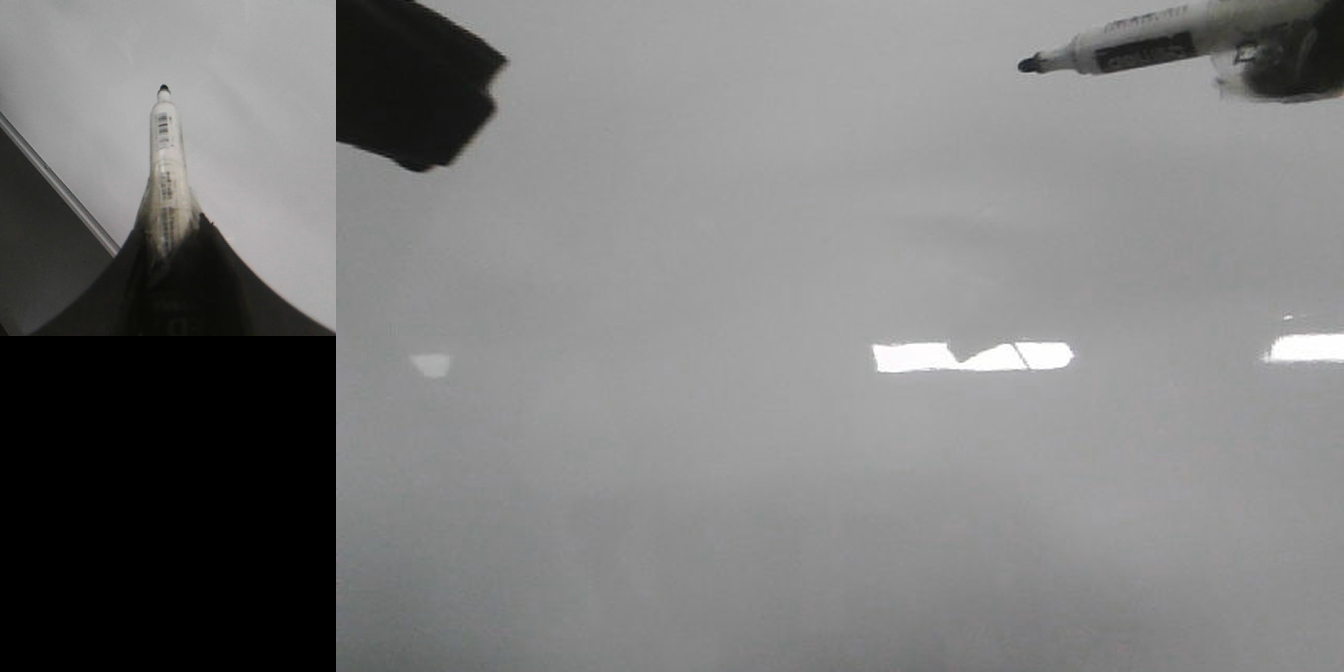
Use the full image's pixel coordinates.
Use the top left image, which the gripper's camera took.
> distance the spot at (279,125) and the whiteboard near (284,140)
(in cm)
~1.4 cm
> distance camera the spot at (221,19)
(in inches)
~12.3 in
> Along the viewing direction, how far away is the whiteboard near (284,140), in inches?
~11.9 in
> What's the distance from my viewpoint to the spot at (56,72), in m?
~0.423 m
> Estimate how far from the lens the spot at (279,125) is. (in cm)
~30.3 cm
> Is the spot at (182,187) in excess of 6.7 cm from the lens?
yes
